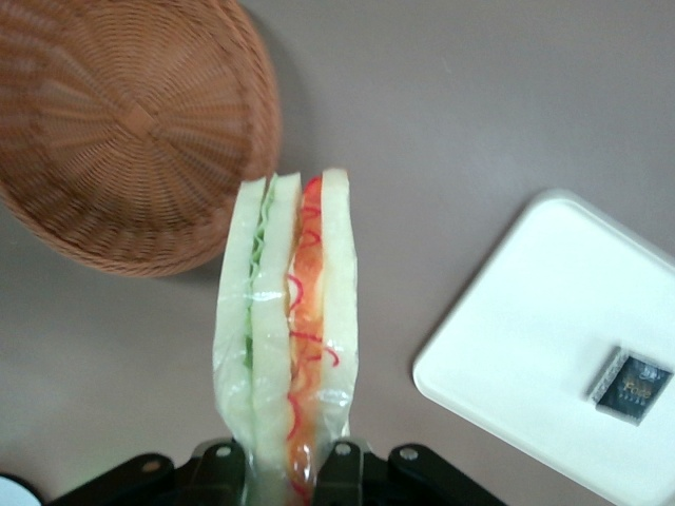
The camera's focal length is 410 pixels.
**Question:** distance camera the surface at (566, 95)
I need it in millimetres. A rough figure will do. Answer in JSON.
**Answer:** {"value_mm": 396}

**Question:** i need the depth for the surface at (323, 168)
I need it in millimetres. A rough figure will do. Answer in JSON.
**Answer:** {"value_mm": 423}

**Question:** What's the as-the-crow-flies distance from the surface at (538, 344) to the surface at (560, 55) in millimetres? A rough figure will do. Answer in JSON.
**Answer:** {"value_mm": 301}

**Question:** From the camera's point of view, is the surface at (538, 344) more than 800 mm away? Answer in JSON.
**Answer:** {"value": false}

